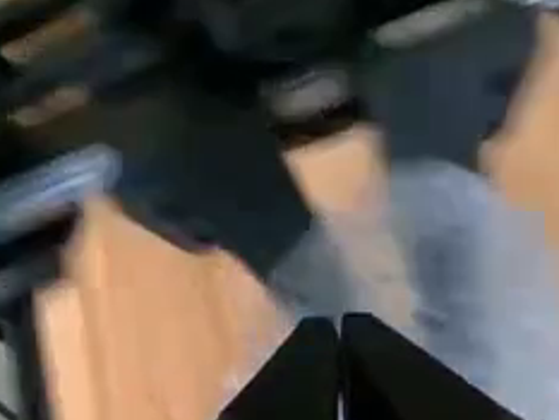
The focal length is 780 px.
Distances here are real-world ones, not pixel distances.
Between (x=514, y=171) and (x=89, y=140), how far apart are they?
0.207 metres

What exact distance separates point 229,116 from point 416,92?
0.032 metres

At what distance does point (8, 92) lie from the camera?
5.86 inches

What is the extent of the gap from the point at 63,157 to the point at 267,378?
76 millimetres

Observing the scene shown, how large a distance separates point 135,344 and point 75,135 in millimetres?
210

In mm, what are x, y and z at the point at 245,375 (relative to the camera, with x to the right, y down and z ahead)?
(-14, 67, 312)

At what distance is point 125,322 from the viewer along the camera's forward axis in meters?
0.345

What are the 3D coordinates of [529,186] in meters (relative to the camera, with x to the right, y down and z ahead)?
(0.096, -0.009, 0.302)

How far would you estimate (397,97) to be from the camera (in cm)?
13.4

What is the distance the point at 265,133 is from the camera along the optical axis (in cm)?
13.0

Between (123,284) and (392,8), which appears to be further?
(123,284)

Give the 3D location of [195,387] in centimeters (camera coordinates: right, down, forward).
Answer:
(-3.5, 7.3, 31.9)

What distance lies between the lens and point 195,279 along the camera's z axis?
341mm

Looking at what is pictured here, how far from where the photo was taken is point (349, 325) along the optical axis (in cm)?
10.0

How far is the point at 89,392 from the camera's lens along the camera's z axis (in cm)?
33.7

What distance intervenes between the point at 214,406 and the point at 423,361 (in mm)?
238

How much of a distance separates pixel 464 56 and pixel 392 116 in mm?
16

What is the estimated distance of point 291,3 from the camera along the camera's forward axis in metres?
0.127

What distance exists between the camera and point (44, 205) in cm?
15.3
